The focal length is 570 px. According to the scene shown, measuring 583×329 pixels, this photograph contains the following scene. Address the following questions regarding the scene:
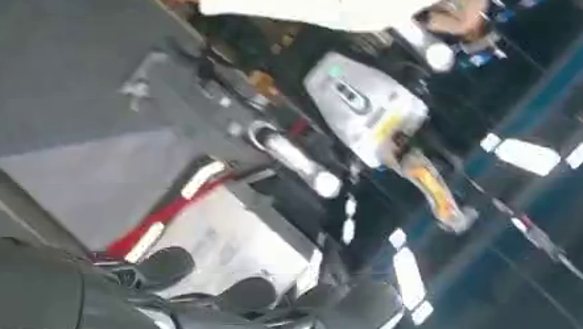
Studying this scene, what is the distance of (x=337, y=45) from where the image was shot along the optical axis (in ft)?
6.33

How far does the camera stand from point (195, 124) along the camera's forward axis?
11.564 feet

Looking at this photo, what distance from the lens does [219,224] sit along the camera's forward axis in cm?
761.8

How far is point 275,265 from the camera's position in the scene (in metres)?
7.66

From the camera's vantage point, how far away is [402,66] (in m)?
2.03

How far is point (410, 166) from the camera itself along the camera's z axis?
6.401 feet

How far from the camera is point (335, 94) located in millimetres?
1911

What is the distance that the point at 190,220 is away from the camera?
762.2 cm

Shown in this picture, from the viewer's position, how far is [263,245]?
300.53 inches
